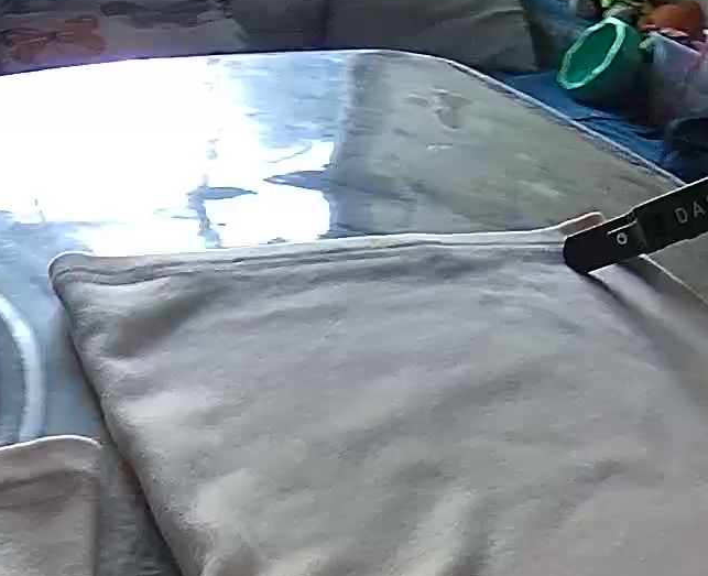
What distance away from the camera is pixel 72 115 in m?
0.475

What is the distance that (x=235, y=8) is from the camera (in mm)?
1993

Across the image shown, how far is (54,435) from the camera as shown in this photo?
23.0cm

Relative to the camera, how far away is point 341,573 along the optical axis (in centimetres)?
19.3

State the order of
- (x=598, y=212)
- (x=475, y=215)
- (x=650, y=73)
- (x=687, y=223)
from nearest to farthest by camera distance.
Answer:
(x=687, y=223) < (x=475, y=215) < (x=598, y=212) < (x=650, y=73)

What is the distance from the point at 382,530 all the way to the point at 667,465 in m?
0.113

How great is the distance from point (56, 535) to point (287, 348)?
10.7 centimetres

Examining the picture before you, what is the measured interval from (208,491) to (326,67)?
1.635 ft

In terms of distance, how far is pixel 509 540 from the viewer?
0.216 meters

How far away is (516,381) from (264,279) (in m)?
0.102

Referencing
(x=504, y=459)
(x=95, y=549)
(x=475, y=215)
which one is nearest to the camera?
(x=95, y=549)

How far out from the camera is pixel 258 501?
209 mm

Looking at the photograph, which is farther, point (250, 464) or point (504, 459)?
point (504, 459)

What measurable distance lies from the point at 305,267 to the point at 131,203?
10.1 cm

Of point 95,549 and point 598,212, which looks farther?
point 598,212

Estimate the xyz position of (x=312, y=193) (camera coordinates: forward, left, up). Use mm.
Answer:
(414, 20, 48)

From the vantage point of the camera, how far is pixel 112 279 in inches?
11.72

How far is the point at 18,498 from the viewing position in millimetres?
199

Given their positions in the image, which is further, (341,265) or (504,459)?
(341,265)

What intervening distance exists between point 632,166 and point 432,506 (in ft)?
1.412

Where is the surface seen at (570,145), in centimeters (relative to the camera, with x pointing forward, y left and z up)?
(58.7, -16.0, 11.0)

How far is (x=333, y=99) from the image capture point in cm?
56.9

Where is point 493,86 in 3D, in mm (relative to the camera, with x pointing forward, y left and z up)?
(695, -124, 179)
